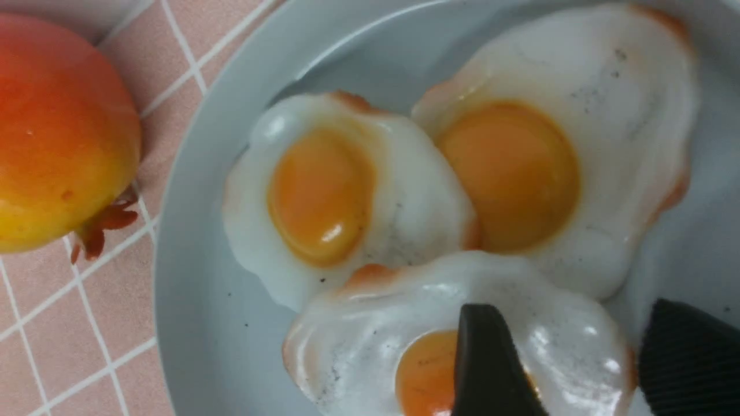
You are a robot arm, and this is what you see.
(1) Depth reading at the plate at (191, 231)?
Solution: 17.9 centimetres
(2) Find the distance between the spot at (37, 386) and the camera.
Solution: 22.0 centimetres
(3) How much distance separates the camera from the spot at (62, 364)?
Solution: 21.6 centimetres
